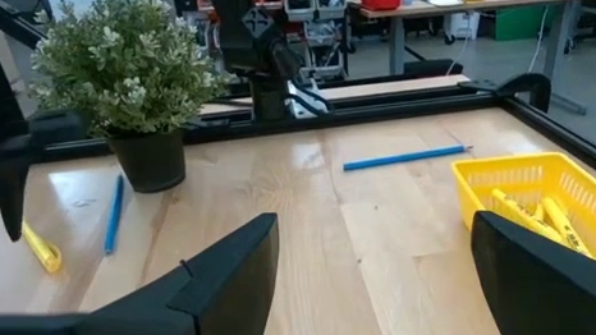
What depth would a depth sensor at the camera report for the surface at (x=90, y=22)? I need it in mm.
=> 418
Compute the norm of the vector from the surface at (x=484, y=88) to the surface at (x=455, y=26). I need it in mm.
=> 4730
What's the as-the-crow-flies distance from the surface at (x=161, y=171) to the surface at (x=90, y=22)? I need it in mm.
=> 174
What's the range from the camera to the surface at (x=455, y=26)? I need it in mm.
=> 4809
Judging from the image, how far is the surface at (x=5, y=32) from the surface at (x=587, y=108)? I need it in mm.
=> 3285
